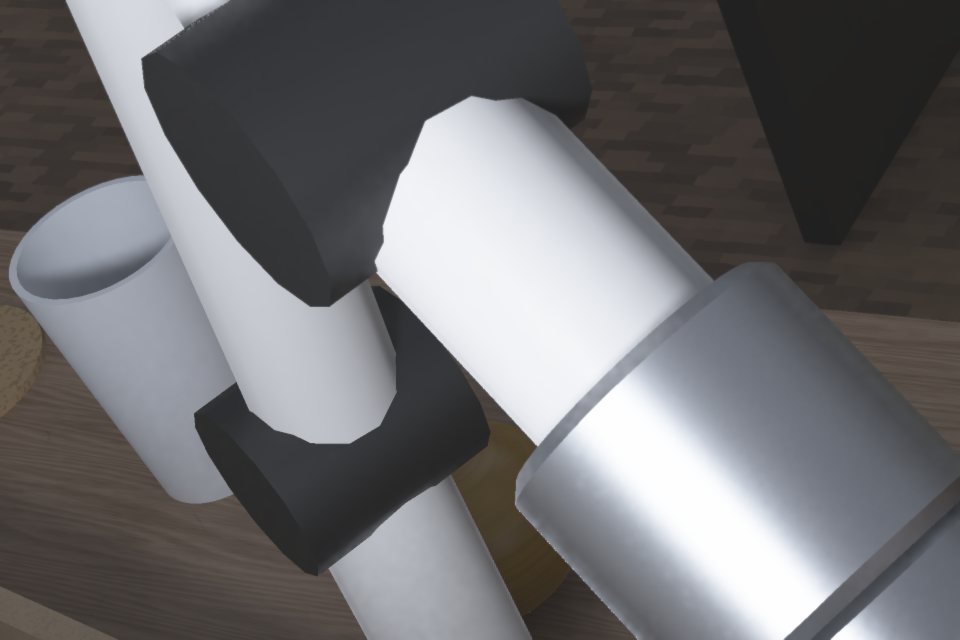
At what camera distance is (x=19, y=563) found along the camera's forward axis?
3.434 ft

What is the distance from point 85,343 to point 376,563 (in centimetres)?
25.3

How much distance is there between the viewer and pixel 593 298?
46.8cm

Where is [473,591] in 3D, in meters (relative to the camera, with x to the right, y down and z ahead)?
(-0.002, 0.075, 0.776)

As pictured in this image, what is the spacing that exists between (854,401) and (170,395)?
0.562 metres

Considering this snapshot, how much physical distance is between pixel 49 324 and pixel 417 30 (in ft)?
1.727

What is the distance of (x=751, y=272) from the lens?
0.469 metres

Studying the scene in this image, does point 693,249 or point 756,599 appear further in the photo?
point 693,249

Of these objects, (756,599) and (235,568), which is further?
(235,568)

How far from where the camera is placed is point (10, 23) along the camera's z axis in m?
3.439

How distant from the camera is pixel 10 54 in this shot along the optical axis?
3379 millimetres

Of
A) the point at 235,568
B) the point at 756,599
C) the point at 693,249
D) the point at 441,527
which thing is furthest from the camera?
the point at 693,249

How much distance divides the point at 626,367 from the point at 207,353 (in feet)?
1.813

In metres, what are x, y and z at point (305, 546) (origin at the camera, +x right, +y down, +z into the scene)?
(-0.046, 0.059, 0.734)

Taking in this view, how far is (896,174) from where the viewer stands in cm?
260.1

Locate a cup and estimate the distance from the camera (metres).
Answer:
[129, 325], 0.971 metres

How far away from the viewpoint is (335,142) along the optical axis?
468 mm

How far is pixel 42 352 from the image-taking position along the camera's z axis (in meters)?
1.142
